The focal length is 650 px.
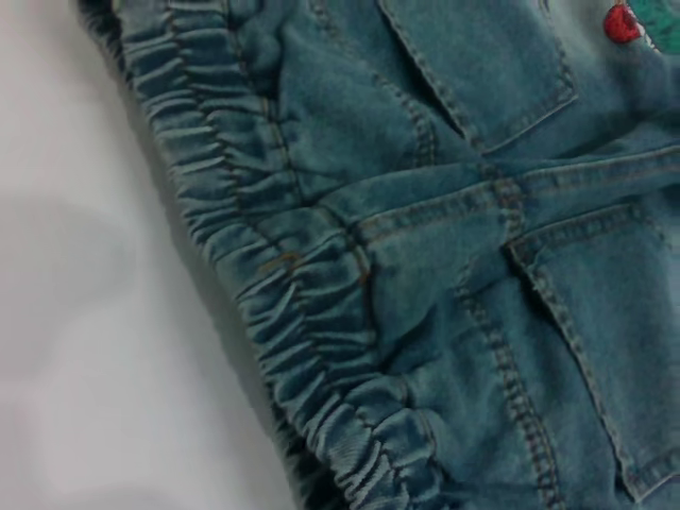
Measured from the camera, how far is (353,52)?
303 millimetres

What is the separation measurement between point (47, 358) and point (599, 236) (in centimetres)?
26.2

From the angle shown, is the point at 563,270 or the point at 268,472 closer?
the point at 268,472

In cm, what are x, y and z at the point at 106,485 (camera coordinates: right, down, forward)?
(-7.1, 7.1, 20.4)

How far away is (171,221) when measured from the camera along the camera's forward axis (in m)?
0.245

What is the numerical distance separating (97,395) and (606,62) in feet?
1.198

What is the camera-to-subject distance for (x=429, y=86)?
1.059 ft

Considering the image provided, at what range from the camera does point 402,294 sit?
0.249 meters

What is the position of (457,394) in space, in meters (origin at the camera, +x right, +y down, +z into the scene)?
(0.049, 0.054, 0.257)

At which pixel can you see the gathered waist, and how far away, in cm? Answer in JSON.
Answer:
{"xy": [266, 286], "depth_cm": 22.8}

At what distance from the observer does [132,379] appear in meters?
0.218

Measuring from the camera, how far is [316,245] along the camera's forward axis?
0.238 metres

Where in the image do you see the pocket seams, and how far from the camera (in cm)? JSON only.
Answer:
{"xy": [532, 267], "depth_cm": 30.8}

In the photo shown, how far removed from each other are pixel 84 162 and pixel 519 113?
22.6 cm

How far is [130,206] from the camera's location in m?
0.240

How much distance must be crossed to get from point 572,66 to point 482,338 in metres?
0.206

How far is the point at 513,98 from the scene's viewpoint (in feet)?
1.157
